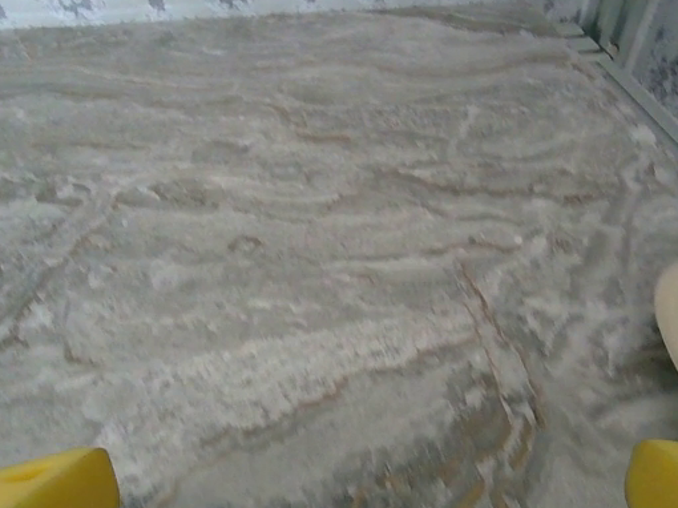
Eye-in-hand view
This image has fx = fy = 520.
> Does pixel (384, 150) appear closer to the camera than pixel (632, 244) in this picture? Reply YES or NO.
NO
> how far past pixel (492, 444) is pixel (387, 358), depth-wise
25 millimetres
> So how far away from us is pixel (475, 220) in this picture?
244 millimetres
